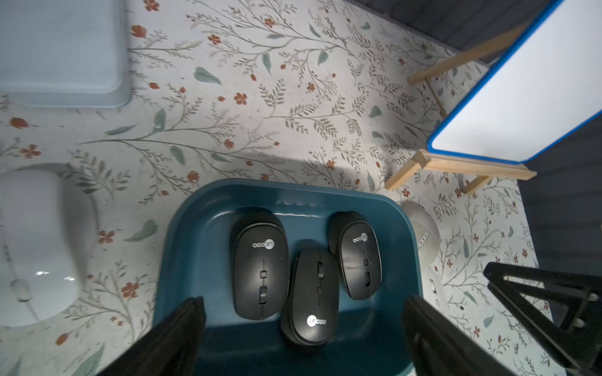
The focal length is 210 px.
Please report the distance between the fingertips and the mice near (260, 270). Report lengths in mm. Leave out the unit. 118
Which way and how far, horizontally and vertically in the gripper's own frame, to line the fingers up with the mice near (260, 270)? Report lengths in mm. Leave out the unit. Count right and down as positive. (-39, 71)
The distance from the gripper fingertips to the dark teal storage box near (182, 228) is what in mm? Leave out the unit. 122
